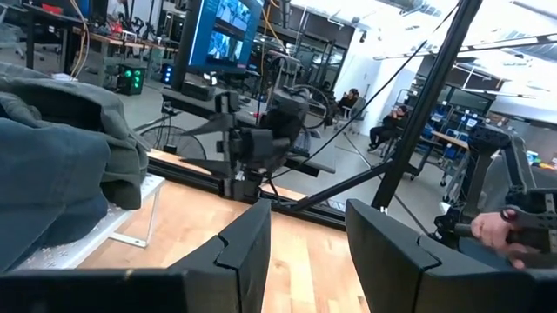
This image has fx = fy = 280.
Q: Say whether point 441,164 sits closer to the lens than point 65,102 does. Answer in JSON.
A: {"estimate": false}
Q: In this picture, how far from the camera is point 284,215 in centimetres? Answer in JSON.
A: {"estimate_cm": 78.3}
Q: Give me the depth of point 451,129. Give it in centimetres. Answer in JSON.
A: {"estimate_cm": 551.3}
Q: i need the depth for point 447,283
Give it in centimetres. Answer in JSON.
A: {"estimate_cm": 5.1}
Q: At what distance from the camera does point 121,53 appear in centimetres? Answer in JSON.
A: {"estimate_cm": 478.3}
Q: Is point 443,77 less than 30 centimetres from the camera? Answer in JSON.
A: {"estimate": false}
